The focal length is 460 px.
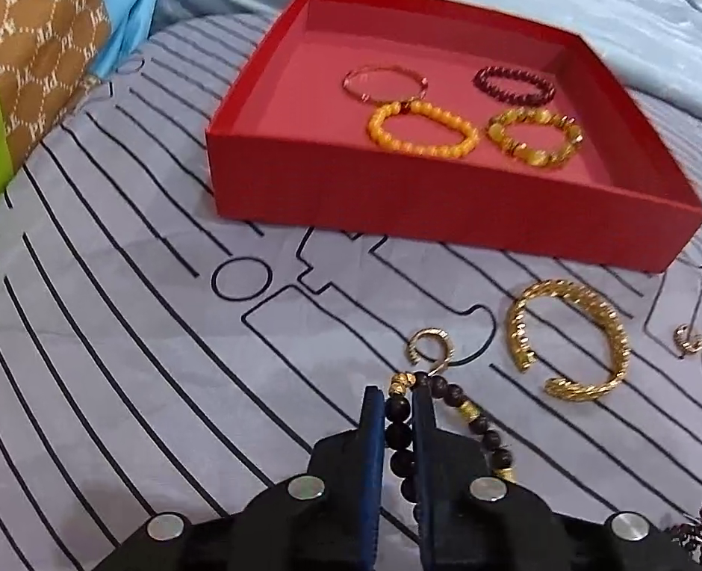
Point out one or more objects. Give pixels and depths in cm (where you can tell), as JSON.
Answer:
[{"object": "dark bead bracelet", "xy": [457, 414]}, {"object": "red box", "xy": [449, 211], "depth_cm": 19.8}]

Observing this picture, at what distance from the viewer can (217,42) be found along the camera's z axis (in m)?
0.335

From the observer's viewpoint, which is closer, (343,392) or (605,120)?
(343,392)

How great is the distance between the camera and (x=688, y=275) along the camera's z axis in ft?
0.732

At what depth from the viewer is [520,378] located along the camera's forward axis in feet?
0.580

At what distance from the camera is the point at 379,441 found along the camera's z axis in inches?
3.84

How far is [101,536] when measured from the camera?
124 mm

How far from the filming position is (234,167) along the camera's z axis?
185 mm

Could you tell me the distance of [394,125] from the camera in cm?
27.4

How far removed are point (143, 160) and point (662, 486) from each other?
0.304m

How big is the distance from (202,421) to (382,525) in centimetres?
7.2

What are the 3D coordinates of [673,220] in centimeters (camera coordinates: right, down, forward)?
(15.8, -3.2, 18.4)

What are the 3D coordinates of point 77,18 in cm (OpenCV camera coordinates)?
(-20.6, -19.1, 25.1)

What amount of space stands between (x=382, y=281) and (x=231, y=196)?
0.078 m

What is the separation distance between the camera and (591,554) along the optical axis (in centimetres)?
6.1

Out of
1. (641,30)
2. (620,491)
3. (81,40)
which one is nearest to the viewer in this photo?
(620,491)

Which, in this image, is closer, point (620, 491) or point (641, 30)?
point (620, 491)

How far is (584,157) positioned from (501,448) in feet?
0.730
